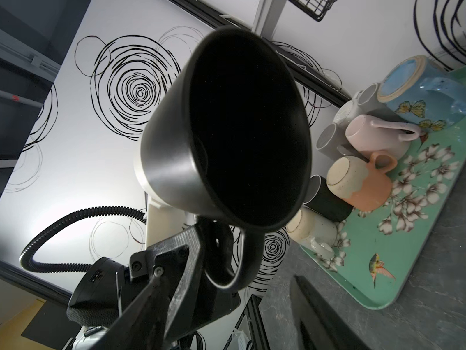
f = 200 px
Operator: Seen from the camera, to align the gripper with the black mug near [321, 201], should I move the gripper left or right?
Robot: right
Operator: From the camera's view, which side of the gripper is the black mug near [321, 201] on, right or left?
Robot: right
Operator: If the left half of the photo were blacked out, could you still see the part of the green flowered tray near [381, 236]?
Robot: yes
